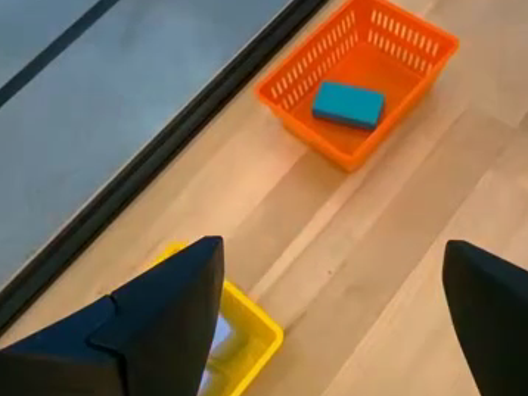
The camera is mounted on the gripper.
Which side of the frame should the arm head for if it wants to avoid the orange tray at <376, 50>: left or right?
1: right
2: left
2

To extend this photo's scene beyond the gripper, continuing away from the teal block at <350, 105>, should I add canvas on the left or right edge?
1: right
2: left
2

